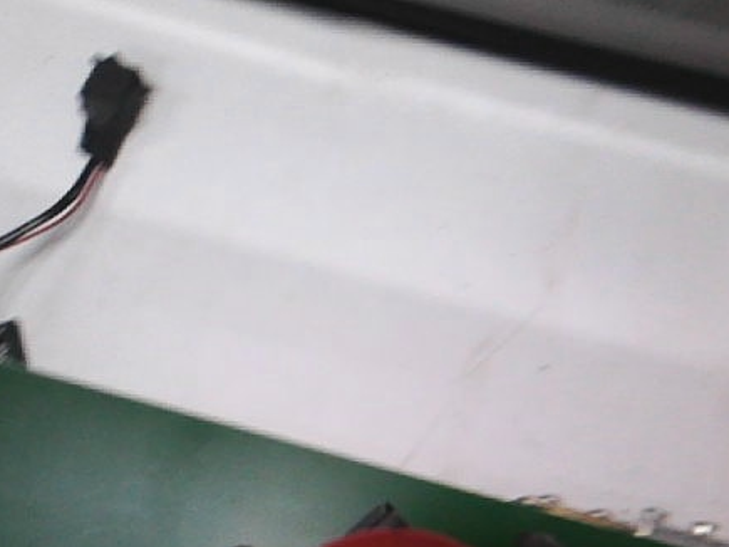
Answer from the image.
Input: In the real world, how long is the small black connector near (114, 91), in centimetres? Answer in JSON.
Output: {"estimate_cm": 3.6}
